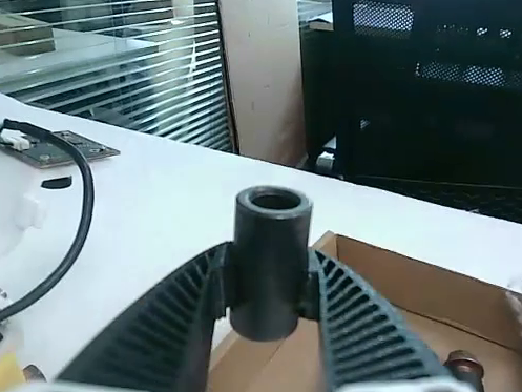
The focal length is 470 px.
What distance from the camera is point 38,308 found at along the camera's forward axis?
33.5 centimetres

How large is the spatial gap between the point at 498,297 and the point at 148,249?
26.3 cm

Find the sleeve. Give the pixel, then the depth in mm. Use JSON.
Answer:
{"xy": [272, 259], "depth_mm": 119}

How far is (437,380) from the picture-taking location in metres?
0.080

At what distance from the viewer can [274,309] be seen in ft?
0.409

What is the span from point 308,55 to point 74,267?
1145mm

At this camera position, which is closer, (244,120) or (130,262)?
(130,262)

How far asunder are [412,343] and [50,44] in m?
1.136

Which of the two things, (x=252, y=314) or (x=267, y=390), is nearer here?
(x=252, y=314)

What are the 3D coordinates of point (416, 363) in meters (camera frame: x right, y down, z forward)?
(0.029, 0.031, 0.087)

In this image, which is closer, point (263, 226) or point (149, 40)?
point (263, 226)

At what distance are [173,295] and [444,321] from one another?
24.8 centimetres

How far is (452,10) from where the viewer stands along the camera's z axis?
670mm

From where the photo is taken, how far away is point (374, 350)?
0.294 feet

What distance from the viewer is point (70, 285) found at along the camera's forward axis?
0.358 meters

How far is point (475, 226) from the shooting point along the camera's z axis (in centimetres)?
41.4

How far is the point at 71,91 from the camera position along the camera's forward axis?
0.974 m

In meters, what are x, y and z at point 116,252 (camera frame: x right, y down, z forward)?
(-0.118, 0.046, 0.395)
